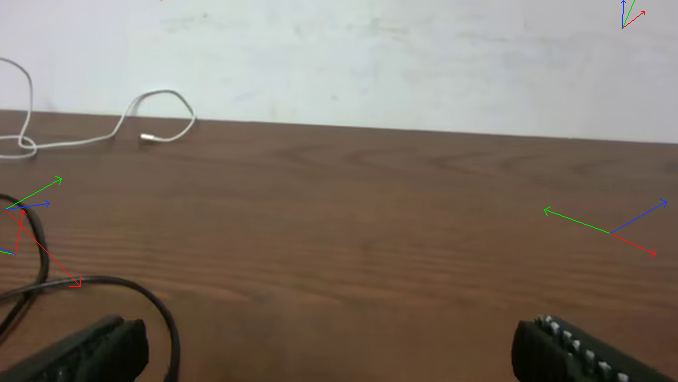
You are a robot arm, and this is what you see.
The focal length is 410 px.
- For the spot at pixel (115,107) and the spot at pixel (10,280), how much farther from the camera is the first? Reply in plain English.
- by 28.1 cm
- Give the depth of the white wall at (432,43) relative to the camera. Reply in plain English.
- It's about 55.9 cm away.
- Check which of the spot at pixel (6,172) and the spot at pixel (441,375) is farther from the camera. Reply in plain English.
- The spot at pixel (6,172), by depth.
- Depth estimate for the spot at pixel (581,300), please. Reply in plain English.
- Estimated at 34.4 cm.
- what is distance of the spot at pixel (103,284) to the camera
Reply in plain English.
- The camera is 32.0 cm from the spot at pixel (103,284).
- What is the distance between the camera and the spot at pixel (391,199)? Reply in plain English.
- Roughly 45.5 cm from the viewpoint.
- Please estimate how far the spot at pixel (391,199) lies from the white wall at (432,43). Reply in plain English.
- Close to 24.5 cm.
